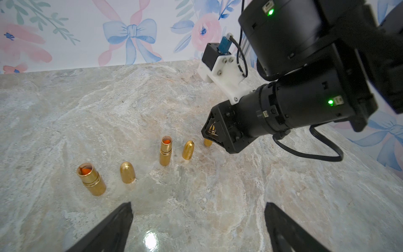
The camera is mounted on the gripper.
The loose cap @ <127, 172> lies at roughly 8 in from the camera.
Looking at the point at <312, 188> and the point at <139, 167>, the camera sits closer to the point at <139, 167>.
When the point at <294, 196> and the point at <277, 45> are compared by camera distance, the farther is the point at <294, 196>.
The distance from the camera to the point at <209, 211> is 9 in.
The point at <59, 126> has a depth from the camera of 10 in.
